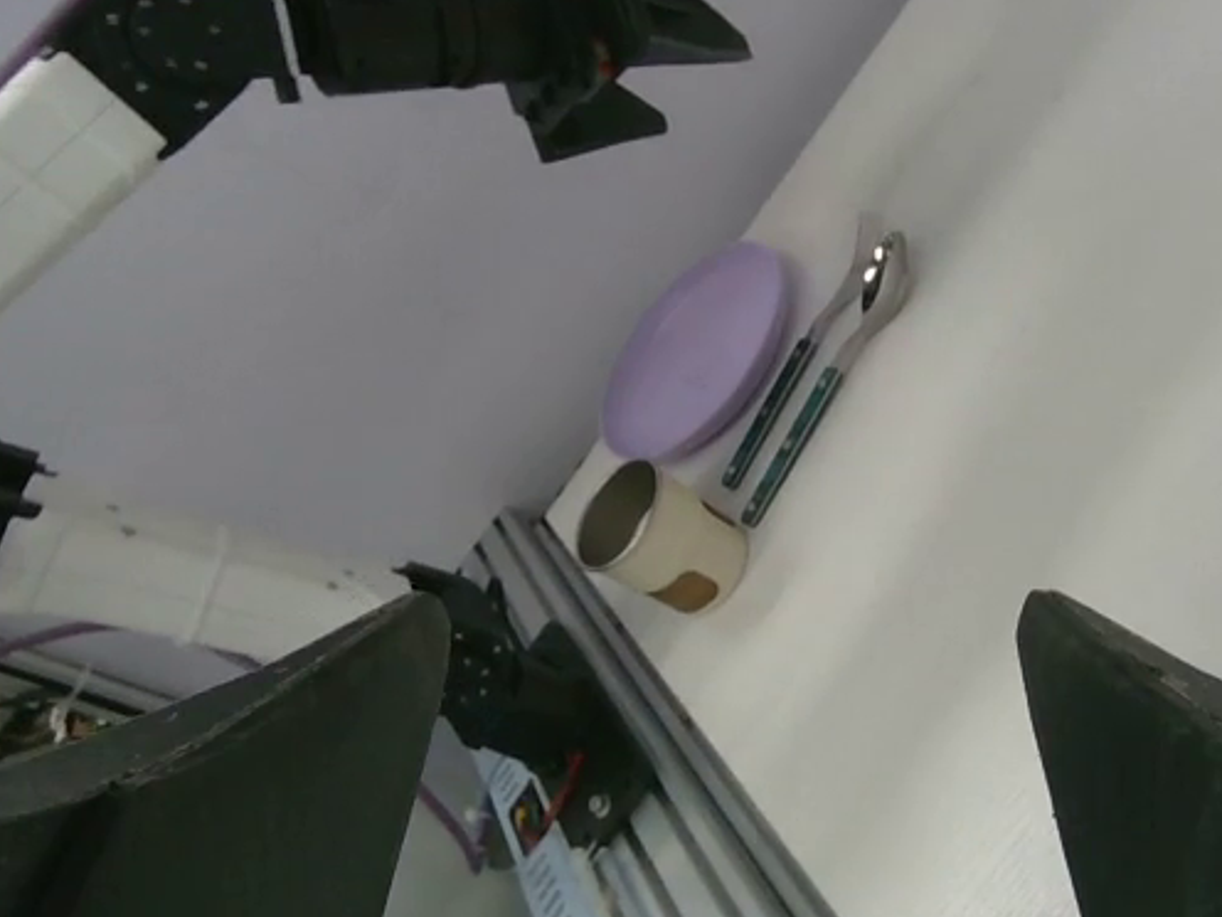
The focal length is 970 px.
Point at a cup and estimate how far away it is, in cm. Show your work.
Position in the image: (659, 541)
Edge pixels: (592, 498), (736, 589)
Span in pixels = √((736 - 592)² + (589 - 498)²) = 170 px
Real span ≈ 10.8 cm
Depth = focal length × real span / span in pixels = 970 × 10.8 / 170 = 61.6 cm
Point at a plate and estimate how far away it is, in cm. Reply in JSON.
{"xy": [700, 348], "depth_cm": 77.1}
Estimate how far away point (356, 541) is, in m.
0.854
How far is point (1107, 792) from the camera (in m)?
0.115
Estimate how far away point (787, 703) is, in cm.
52.2
